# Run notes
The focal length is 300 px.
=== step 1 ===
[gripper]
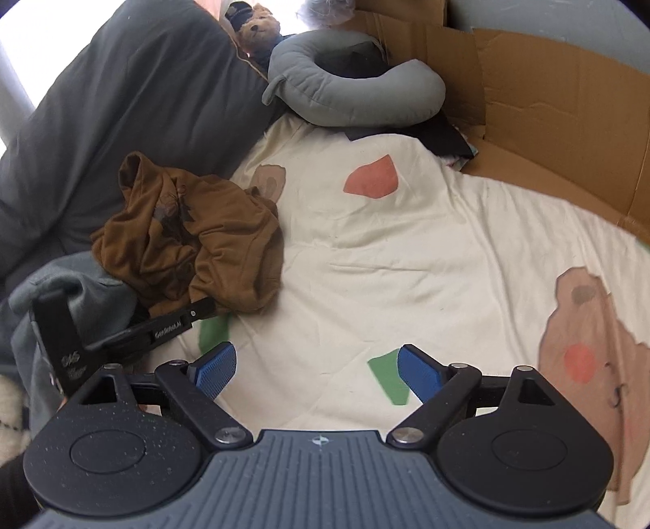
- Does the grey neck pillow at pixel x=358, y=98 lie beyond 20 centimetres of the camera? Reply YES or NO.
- YES
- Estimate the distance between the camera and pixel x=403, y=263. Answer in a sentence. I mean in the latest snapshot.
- The range from the camera to pixel x=403, y=263 is 32.1 centimetres.
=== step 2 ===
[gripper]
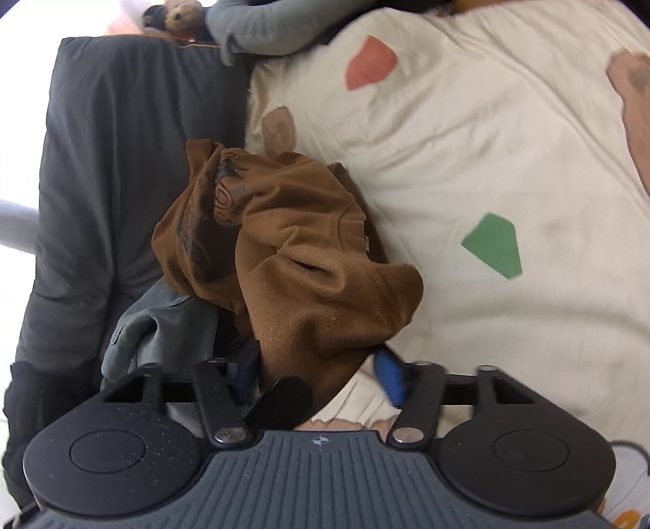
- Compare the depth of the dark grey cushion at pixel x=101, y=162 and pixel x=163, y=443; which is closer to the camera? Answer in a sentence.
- Comparing the dark grey cushion at pixel x=101, y=162 with pixel x=163, y=443, the nearer to the camera is pixel x=163, y=443.
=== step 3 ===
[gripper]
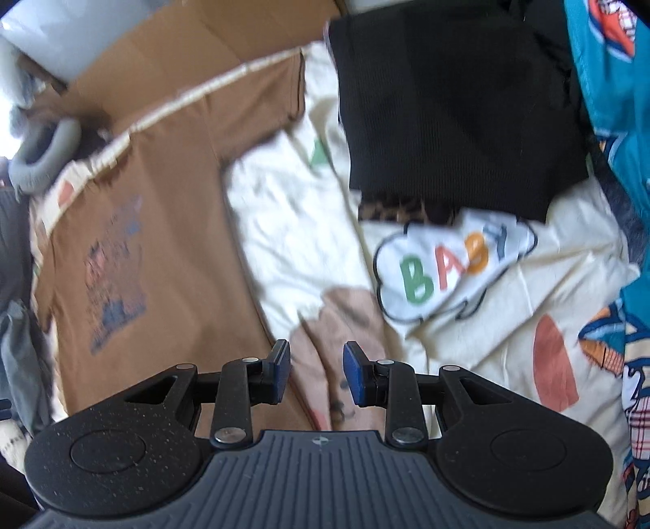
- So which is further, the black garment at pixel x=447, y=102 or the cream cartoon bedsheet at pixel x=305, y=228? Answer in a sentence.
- From the camera's viewpoint, the farther of the black garment at pixel x=447, y=102 and the cream cartoon bedsheet at pixel x=305, y=228 is the cream cartoon bedsheet.
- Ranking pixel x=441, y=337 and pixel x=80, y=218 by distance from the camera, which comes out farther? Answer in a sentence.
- Between pixel x=441, y=337 and pixel x=80, y=218, the object deeper in the scene is pixel x=80, y=218.
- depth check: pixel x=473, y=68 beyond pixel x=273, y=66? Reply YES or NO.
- NO
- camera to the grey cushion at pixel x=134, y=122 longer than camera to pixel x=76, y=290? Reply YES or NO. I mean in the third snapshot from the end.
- YES
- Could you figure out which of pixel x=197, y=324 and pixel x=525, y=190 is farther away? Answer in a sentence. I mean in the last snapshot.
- Of pixel x=197, y=324 and pixel x=525, y=190, the camera is farther from pixel x=197, y=324.
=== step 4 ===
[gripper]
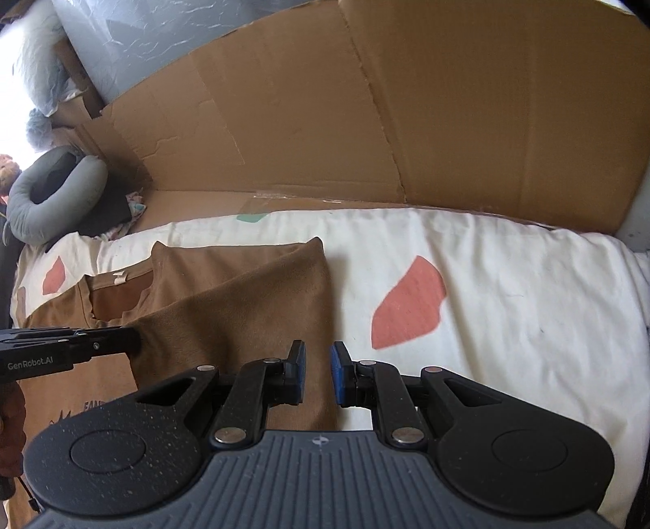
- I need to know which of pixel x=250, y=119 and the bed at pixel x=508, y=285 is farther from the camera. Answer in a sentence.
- From the camera's viewpoint, the farther of pixel x=250, y=119 and the bed at pixel x=508, y=285 is pixel x=250, y=119.
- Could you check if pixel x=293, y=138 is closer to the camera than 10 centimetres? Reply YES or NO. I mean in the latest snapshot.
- NO
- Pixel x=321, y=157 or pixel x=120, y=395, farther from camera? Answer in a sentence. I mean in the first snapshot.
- In terms of distance to the camera, between pixel x=321, y=157 and pixel x=120, y=395 the larger belongs to pixel x=321, y=157.
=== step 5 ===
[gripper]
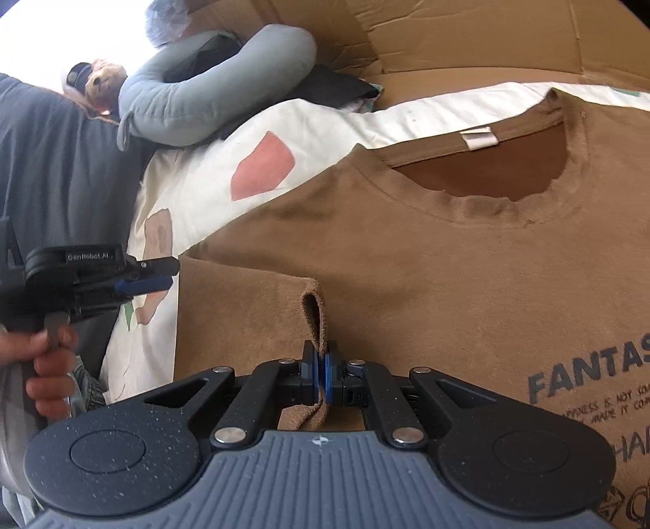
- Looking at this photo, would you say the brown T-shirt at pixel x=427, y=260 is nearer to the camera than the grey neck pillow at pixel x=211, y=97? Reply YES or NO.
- YES
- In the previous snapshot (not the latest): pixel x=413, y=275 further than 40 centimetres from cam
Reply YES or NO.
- NO
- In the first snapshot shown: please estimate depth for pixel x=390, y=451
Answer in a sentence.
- From where the picture was taken, pixel x=390, y=451 is about 5.2 centimetres away.
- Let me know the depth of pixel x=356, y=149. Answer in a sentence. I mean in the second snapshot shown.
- Along the camera's viewing axis, pixel x=356, y=149 is 29.9 centimetres out.
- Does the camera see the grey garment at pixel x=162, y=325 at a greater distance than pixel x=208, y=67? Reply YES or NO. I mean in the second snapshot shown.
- NO
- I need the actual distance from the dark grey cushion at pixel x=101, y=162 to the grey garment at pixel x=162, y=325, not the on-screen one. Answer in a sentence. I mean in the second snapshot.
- The dark grey cushion at pixel x=101, y=162 and the grey garment at pixel x=162, y=325 are 30.6 centimetres apart.
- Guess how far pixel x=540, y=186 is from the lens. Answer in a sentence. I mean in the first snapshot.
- By my estimate, pixel x=540, y=186 is 36.2 centimetres from the camera.
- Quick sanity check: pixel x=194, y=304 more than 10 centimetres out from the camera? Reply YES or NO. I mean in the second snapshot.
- YES
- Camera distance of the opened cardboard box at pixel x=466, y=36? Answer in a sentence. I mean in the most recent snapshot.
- The distance from the camera to the opened cardboard box at pixel x=466, y=36 is 26.0 centimetres.
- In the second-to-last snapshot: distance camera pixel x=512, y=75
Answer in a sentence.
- Measured from the camera, pixel x=512, y=75 is 13.3 centimetres away.
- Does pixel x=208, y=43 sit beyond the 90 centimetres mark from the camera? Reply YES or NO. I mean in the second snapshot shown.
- NO
